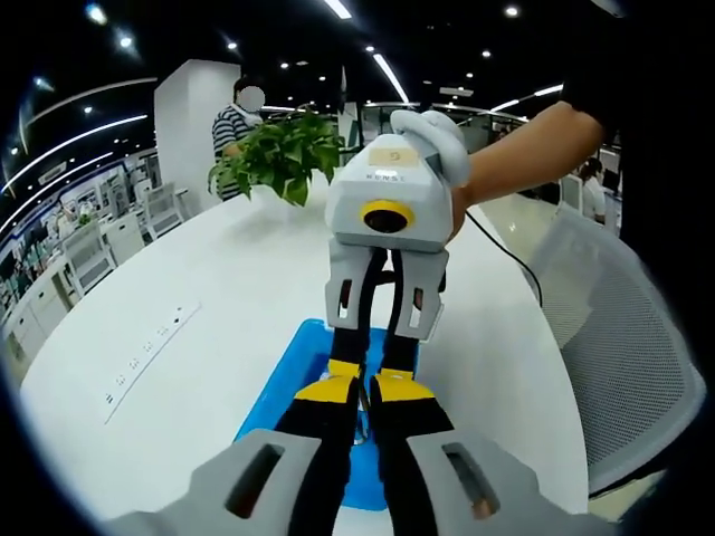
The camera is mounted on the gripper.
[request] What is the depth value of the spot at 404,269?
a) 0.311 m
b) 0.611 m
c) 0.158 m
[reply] c
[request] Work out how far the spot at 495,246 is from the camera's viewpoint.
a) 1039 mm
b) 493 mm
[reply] b
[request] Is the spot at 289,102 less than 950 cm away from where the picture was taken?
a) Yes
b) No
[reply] a
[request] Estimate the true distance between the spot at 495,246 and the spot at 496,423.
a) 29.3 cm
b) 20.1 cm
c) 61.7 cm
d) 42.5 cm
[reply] d
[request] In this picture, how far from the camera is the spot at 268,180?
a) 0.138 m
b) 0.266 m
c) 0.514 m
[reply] c
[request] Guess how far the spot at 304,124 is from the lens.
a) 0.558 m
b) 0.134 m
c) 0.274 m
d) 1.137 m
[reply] a
